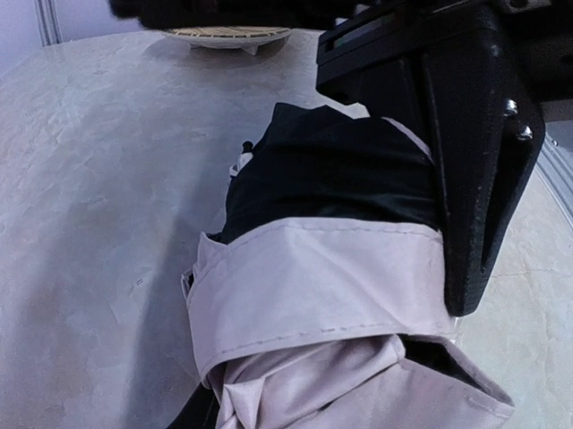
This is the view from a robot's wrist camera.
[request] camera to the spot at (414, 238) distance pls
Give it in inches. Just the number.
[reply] 3
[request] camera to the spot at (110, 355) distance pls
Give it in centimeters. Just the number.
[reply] 11
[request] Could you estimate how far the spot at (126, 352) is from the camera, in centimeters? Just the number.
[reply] 12
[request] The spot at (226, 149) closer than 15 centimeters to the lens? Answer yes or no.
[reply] no
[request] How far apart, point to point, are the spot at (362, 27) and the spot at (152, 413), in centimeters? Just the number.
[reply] 16
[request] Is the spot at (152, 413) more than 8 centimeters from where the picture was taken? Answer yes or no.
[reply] yes
